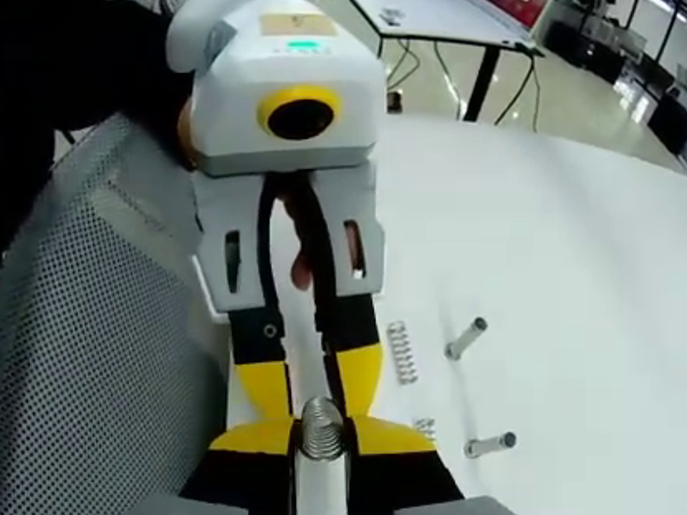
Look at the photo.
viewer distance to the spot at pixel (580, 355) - 29 cm
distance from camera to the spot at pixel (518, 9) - 41 cm
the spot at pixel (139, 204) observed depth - 22 cm
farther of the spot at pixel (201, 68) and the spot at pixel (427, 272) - the spot at pixel (427, 272)
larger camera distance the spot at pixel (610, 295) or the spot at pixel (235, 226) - the spot at pixel (610, 295)
